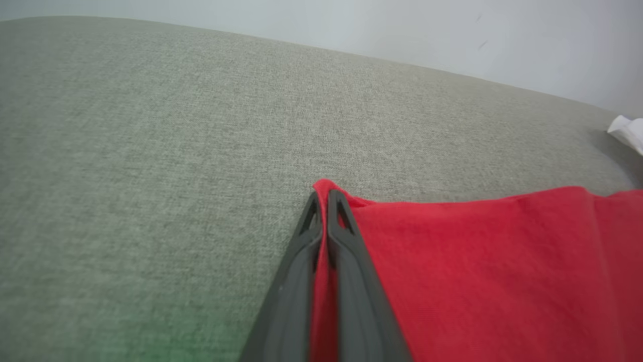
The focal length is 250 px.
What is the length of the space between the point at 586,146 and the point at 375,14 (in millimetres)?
304

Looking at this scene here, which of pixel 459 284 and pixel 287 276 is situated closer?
pixel 287 276

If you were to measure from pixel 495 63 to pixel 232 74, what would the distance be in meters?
0.462

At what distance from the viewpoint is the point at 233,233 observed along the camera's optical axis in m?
0.092

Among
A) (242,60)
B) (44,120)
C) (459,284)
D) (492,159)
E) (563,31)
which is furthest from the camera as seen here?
(563,31)

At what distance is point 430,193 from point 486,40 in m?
0.415

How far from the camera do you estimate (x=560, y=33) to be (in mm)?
378

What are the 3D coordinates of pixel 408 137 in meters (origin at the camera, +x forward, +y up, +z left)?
(0.150, 0.023, -0.055)

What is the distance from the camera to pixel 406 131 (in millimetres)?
153

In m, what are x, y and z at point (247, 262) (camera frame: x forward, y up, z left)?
(0.086, -0.031, 0.025)

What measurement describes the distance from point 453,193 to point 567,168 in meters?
0.116

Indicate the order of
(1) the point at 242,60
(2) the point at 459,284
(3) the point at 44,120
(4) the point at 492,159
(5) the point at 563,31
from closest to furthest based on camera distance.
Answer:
(2) the point at 459,284 → (3) the point at 44,120 → (4) the point at 492,159 → (1) the point at 242,60 → (5) the point at 563,31

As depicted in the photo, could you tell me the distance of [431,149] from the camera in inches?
5.73

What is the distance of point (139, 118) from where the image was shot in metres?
0.122

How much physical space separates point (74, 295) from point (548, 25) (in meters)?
0.606

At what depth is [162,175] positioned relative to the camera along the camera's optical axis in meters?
0.102

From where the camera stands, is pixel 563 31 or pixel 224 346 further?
pixel 563 31

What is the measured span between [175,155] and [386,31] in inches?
14.97

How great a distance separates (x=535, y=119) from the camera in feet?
0.691

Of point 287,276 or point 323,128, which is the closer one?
point 287,276

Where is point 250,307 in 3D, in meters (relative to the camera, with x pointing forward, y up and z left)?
(0.078, -0.043, 0.022)

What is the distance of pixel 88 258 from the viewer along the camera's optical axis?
0.255 ft

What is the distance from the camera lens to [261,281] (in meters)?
0.083
